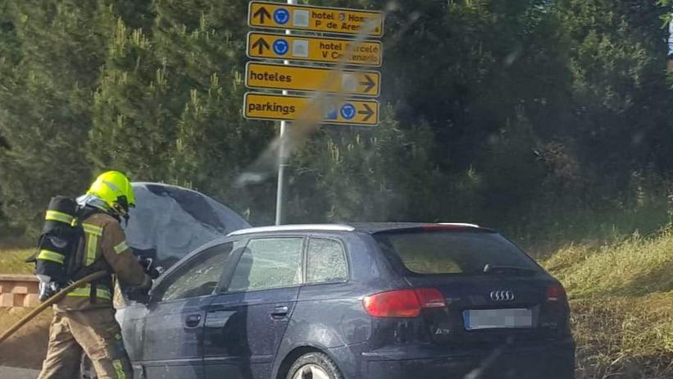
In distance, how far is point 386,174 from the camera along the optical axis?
1473 cm

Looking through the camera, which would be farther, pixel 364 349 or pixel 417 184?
pixel 417 184

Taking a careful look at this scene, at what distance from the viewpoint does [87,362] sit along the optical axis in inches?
346

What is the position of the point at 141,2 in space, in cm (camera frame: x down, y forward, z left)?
(-250, 1668, 260)

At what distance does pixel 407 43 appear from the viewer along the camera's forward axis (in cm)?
1553

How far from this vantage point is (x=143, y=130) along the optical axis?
15.5 meters

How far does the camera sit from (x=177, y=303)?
27.8 feet

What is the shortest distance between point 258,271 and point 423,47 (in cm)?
791

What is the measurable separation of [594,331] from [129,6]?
27.4 feet

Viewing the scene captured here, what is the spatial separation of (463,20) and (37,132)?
642cm

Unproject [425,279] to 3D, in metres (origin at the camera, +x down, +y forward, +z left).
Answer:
(0.52, 7.23, -0.51)

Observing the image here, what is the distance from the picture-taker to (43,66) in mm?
17756

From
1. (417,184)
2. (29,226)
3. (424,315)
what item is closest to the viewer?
(424,315)

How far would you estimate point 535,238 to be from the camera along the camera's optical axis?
621 inches

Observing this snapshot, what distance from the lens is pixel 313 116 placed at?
1201 centimetres

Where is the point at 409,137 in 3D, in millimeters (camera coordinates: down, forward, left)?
(-620, 14954, -869)

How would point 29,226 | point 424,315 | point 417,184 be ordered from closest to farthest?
point 424,315 < point 417,184 < point 29,226

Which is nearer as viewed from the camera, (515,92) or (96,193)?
(96,193)

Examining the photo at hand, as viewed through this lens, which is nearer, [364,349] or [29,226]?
[364,349]

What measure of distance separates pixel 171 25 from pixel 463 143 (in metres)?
3.97

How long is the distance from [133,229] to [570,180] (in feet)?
34.3

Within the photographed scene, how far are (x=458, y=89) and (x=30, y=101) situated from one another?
630cm

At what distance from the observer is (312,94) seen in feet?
38.9
